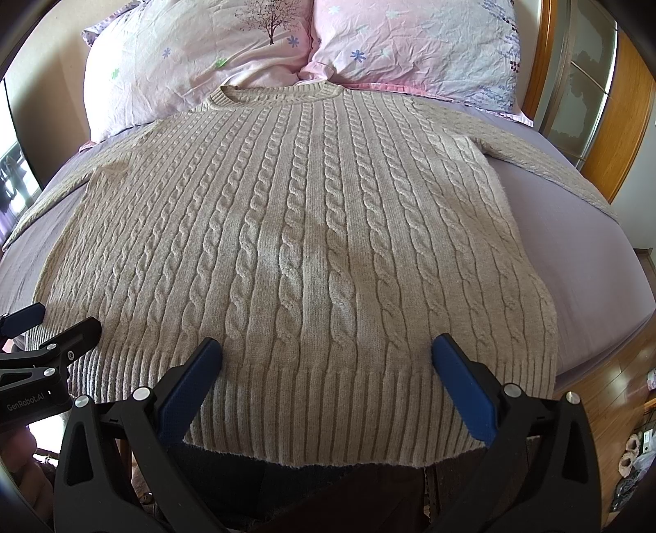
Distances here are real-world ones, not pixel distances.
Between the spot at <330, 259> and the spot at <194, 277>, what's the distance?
Roughly 8.0 cm.
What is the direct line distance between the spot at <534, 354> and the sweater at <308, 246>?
About 15.2 cm.
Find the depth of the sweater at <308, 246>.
14.6 cm or so.
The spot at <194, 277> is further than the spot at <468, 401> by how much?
Looks like 6.1 cm.
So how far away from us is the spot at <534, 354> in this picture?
It's about 10.4 cm away.
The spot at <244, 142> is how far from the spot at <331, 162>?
~10.1 cm
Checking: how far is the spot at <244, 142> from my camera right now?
The camera is 22.8 cm from the spot at <244, 142>.
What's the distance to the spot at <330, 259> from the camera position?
Maybe 14.1 cm.
